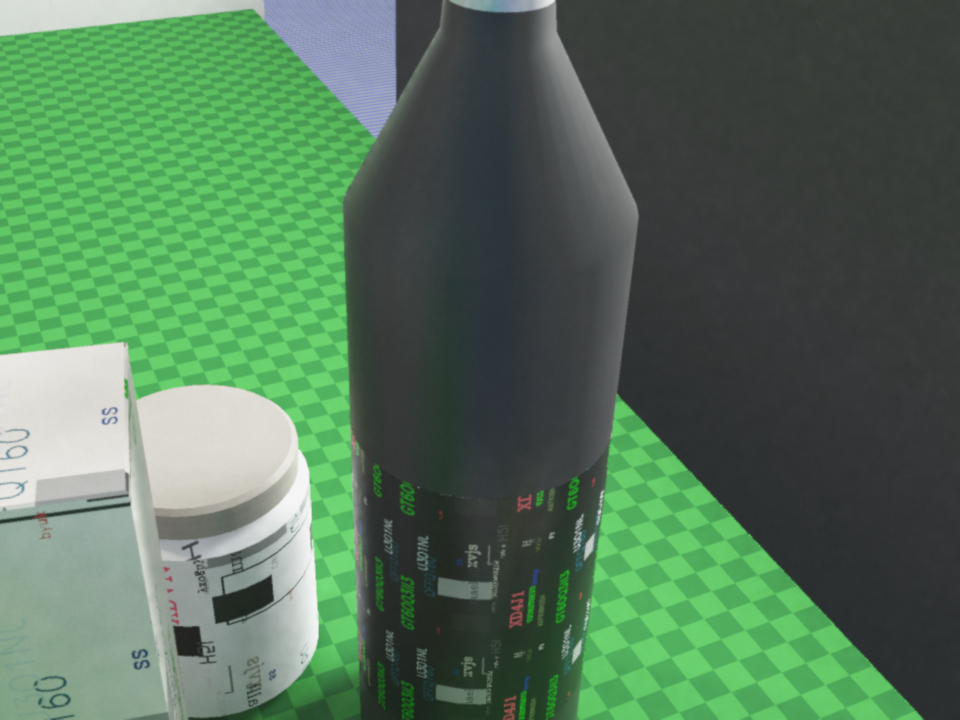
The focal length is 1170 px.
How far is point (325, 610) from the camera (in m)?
0.526
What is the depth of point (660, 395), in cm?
95.5
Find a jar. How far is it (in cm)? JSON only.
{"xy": [232, 543], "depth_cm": 42.5}
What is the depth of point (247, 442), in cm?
44.5
